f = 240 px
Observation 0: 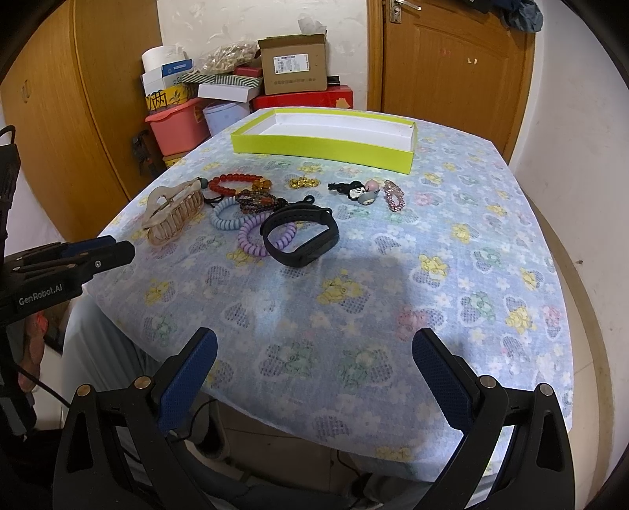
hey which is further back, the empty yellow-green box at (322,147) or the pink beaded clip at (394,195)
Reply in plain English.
That would be the empty yellow-green box.
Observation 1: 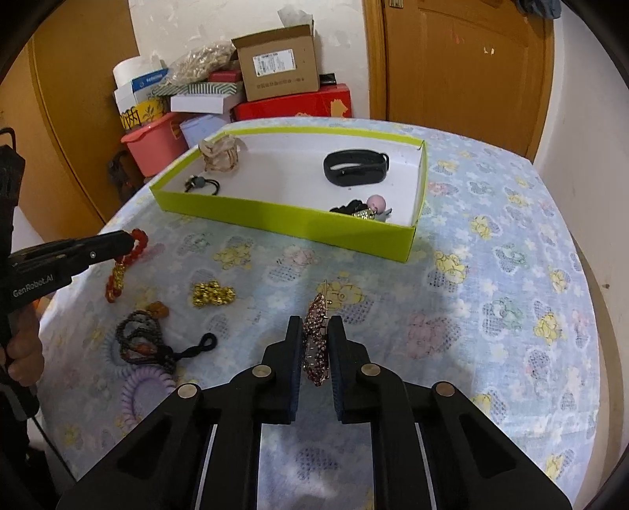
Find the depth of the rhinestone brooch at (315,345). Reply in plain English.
0.118 metres.
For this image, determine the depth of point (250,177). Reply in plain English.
Estimated at 0.254 metres.
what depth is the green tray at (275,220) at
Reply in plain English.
About 0.179 metres.
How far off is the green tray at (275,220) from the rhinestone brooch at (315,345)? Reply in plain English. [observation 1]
Somewhere around 0.100 metres.
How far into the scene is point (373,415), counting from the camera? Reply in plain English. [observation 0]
I'd say 0.120 metres.
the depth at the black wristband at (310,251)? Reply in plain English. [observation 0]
0.186 metres, roughly.
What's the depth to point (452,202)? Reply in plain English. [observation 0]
Somewhere near 0.244 metres.
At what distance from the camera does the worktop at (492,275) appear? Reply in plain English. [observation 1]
0.143 metres, roughly.
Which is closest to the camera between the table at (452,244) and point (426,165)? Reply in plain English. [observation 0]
Pretty sure it's the table at (452,244).
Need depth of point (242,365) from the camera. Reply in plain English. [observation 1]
I'd say 0.128 metres.
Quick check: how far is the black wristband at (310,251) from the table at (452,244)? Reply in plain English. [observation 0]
Best guess: 0.136 metres.
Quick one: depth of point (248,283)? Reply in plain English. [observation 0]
About 0.188 metres from the camera.
